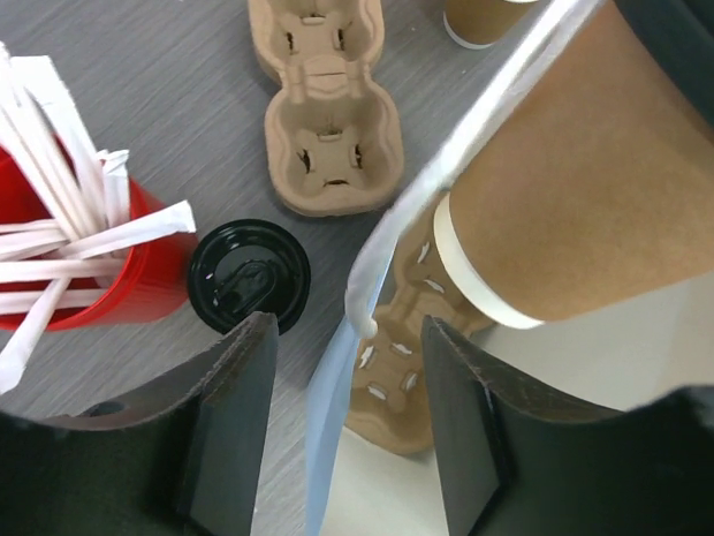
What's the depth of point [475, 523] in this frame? Estimated at 9.0 cm.
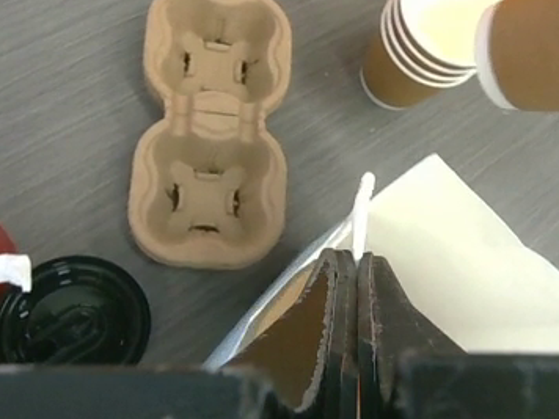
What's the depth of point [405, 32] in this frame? Estimated at 42.7 cm.
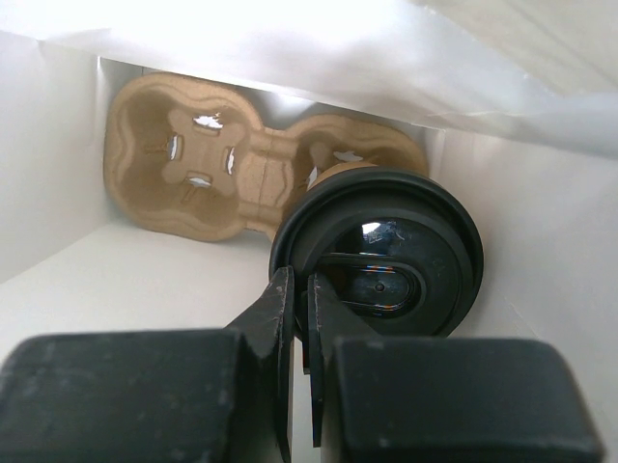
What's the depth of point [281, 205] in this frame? Estimated at 26.8 cm.
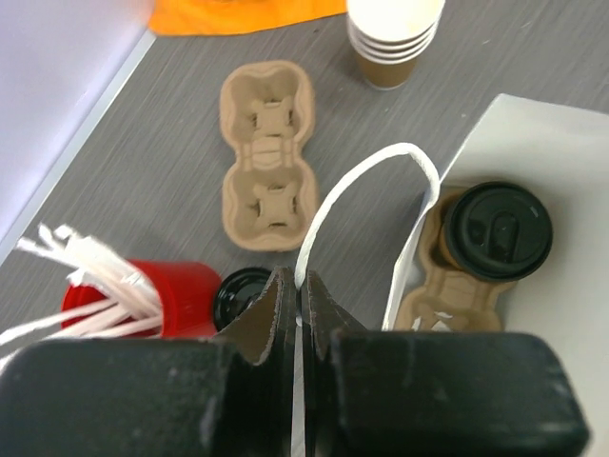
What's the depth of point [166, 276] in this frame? Estimated at 35.1 cm.
